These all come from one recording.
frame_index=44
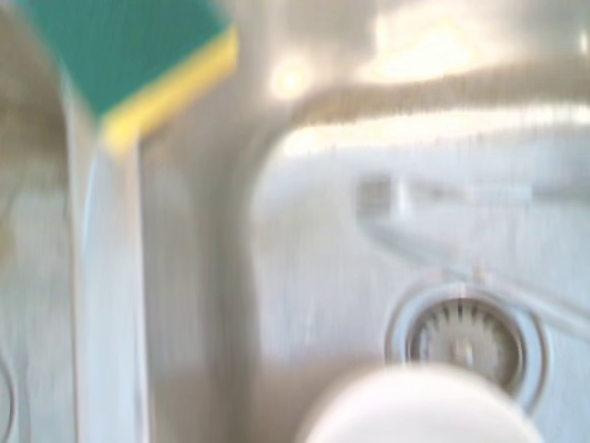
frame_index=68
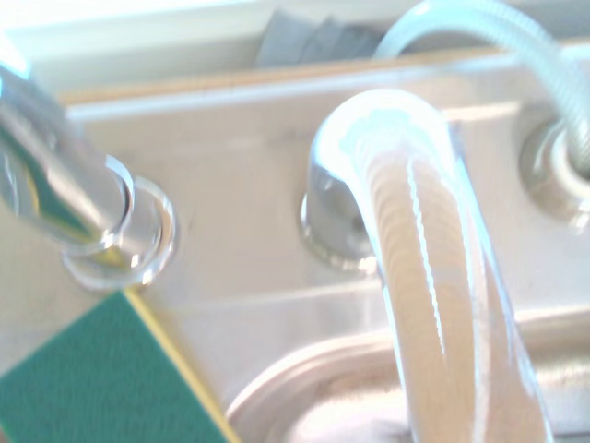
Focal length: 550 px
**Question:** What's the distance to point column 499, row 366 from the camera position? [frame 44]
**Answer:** Point column 499, row 366 sits about 389 mm away.

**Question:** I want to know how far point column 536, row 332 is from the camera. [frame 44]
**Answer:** Point column 536, row 332 sits about 392 mm away.

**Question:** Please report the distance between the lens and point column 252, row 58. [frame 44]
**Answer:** It's roughly 407 mm from the lens.

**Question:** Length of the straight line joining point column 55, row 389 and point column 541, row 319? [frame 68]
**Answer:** 214 mm

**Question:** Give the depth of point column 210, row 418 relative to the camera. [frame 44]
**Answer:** Its depth is about 380 mm.

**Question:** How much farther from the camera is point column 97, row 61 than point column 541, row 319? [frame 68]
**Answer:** My estimate is 143 mm.

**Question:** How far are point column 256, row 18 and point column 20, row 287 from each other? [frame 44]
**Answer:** I get 256 mm.

